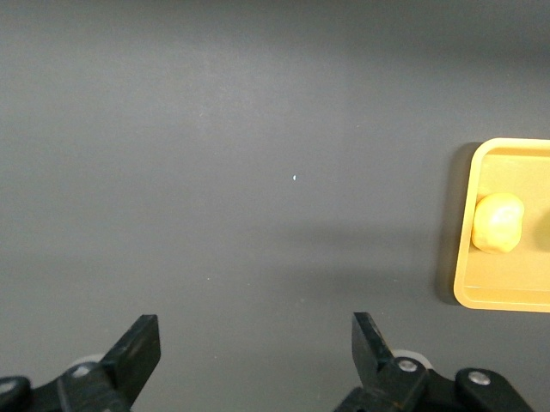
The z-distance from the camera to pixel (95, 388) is 10 cm.
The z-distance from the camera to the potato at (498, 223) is 47 cm.
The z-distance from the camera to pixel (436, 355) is 57 cm.
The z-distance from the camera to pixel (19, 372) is 60 cm.
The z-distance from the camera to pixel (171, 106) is 51 cm.
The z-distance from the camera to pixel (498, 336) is 56 cm.
